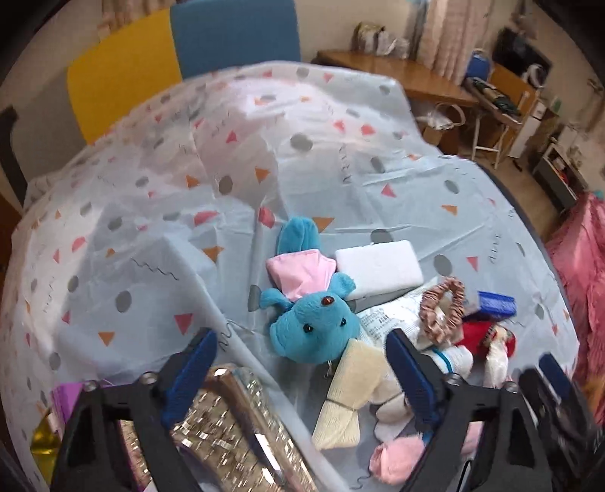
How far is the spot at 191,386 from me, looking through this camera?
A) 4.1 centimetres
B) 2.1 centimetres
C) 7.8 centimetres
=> C
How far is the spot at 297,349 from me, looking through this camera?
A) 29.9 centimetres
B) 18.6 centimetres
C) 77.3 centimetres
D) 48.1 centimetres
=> B
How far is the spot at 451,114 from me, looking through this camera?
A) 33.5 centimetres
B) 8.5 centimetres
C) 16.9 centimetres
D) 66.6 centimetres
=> D
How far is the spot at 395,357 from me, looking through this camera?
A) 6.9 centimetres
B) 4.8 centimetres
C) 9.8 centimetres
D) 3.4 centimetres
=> C
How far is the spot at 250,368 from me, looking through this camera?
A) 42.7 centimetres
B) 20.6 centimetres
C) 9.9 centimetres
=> B
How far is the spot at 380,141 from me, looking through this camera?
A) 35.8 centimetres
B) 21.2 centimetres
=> A
